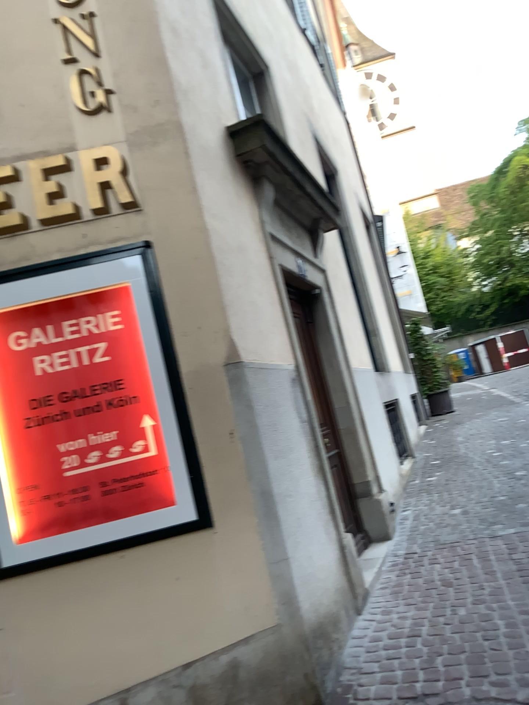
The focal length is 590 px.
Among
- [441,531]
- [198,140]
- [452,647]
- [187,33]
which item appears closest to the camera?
[452,647]

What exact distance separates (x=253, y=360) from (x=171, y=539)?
1042mm

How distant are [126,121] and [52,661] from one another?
266 cm

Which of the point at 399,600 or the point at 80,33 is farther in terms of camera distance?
the point at 399,600

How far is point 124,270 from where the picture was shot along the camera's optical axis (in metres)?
2.93

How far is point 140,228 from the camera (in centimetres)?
300

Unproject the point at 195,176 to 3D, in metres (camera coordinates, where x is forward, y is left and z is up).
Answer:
(3.11, 0.37, 0.92)

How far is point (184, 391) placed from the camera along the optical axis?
2895mm

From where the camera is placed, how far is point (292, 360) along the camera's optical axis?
3.86 metres

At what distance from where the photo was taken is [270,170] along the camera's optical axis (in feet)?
13.8

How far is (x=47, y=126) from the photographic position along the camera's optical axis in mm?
3043

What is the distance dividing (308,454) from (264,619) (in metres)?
1.14

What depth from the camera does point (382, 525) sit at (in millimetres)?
4871

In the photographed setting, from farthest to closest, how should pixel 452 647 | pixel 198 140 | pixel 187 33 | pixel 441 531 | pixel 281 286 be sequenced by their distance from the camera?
1. pixel 441 531
2. pixel 281 286
3. pixel 187 33
4. pixel 198 140
5. pixel 452 647

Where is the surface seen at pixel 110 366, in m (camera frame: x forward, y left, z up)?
(2.98, 0.79, -0.08)

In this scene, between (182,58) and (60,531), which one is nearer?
(60,531)

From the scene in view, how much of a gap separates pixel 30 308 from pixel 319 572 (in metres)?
2.09

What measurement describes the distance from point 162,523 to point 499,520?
123 inches

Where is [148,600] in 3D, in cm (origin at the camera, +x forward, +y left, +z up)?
(276, 55, -117)

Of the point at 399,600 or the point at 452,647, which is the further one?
the point at 399,600

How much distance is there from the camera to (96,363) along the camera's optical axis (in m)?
2.98

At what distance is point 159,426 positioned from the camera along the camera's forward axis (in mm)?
2863

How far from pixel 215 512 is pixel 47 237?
1.60 m
